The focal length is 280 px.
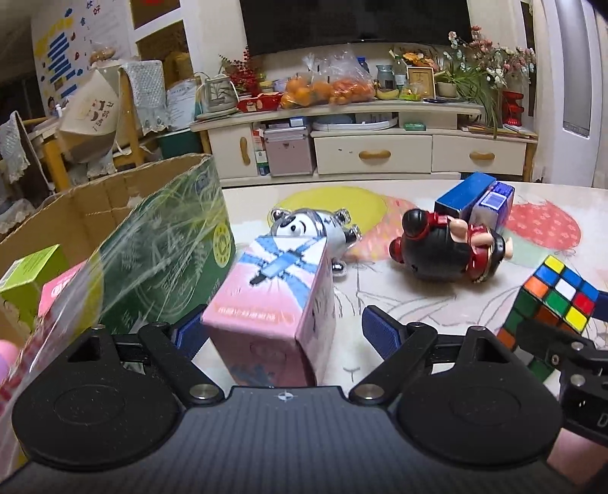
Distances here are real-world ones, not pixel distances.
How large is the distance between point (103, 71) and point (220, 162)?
798 mm

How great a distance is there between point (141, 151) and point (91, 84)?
46.2cm

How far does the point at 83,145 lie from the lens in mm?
1110

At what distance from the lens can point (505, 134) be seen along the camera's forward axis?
105.8 cm

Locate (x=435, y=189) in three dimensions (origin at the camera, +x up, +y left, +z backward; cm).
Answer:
(7.9, -22.1, -37.8)

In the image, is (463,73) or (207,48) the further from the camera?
(207,48)

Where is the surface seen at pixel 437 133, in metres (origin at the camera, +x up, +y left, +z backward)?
(0.514, -0.706, -1.132)

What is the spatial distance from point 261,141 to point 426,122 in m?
0.811

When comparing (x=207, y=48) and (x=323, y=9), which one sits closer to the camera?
(x=323, y=9)

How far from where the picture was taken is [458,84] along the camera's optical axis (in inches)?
43.69

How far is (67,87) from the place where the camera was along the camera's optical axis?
1.466 meters

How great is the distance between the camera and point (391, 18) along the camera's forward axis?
1050mm

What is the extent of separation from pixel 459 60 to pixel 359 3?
1.984ft

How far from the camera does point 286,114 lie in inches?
46.96

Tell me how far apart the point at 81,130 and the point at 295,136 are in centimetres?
103.9

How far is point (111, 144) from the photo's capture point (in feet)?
3.995

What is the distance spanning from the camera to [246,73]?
1321mm

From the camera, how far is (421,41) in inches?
42.90

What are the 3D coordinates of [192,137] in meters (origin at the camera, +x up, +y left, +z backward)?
(0.558, 0.502, -1.381)

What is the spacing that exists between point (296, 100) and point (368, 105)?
321 millimetres
